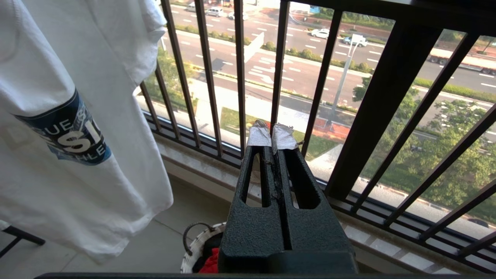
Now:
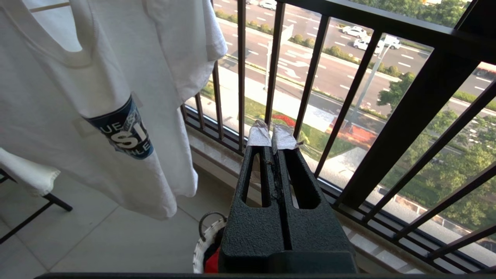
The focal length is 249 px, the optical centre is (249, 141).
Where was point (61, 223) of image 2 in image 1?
[34, 259]
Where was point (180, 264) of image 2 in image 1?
out of view
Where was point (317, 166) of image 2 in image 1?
hidden
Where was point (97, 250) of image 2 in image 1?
out of view
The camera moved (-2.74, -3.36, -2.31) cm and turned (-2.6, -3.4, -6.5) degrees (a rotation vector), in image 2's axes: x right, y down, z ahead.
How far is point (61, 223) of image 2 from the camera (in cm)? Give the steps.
Same point in image 1: (34, 259)
Lens distortion: small
Without the rotation = (34, 259) rotated by (2.6, 3.4, 6.5) degrees = (52, 218)
Disparity in x = 52 - 61 = -9 px, too small to triangulate
Depth ≈ 129.4 cm
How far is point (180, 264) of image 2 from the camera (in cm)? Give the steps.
Same point in image 1: out of view, so can't triangulate
Depth ≈ 123.8 cm
